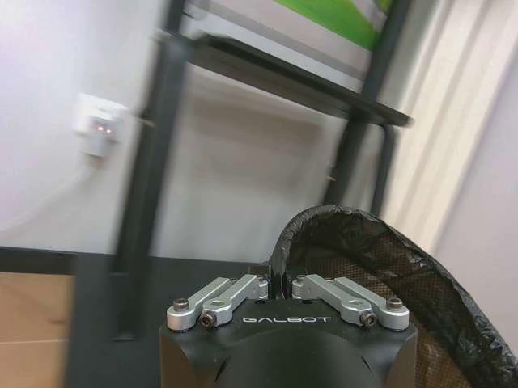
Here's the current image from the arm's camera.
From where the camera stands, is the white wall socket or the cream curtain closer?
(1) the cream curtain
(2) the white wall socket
2
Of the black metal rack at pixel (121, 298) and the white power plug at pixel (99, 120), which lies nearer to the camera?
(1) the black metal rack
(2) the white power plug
1
